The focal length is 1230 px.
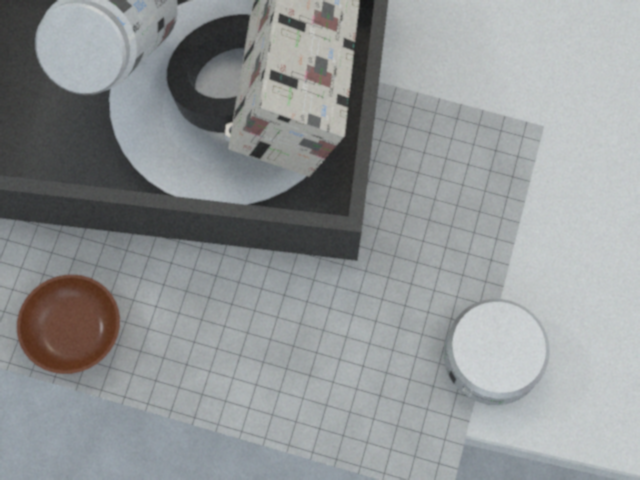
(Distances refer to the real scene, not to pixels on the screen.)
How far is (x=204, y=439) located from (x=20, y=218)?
805mm

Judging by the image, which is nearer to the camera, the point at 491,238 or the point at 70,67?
the point at 70,67

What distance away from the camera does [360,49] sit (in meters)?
1.14

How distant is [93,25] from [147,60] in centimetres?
16.7

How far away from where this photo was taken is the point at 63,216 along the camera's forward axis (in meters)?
1.05

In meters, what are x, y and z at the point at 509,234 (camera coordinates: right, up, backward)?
(0.167, 0.005, -1.081)

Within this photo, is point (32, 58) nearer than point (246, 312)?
No

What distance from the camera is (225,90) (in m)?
1.11

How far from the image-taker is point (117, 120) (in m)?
1.08

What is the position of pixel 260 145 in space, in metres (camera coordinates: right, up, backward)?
(-0.048, 0.076, -0.983)

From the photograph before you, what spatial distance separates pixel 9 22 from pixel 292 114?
1.127 feet

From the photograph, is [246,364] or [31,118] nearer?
[246,364]

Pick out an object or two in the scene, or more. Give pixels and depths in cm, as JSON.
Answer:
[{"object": "bowl", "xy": [68, 324], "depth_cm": 104.4}]

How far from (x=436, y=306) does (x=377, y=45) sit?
0.23 meters

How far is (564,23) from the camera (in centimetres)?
115.3

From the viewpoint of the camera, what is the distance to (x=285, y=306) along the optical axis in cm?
105.6

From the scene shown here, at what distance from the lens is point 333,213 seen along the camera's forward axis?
1082 millimetres

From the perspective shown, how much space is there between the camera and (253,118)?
95.3cm
